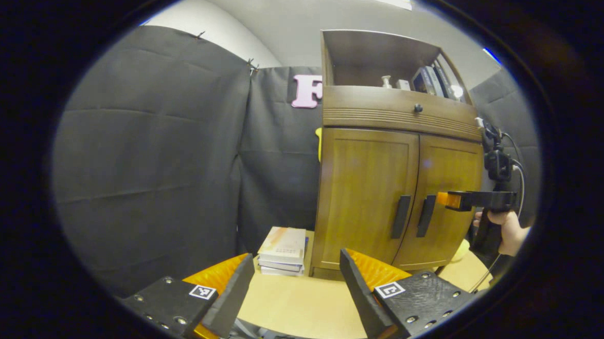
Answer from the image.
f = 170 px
### In this picture, how far from the camera is the point at column 187, row 233? Tell me briefly.
It's about 63.9 centimeters away.

### Please determine whether the point at column 173, row 100 is closer to the camera than the point at column 378, row 113. Answer yes or no.
No.

### Is the point at column 314, row 151 further back in the scene than the point at column 382, row 151? Answer yes or no.
Yes.

### Along the viewing direction, how far away is the point at column 298, row 179? Tell me briefly.
Approximately 102.6 centimeters.

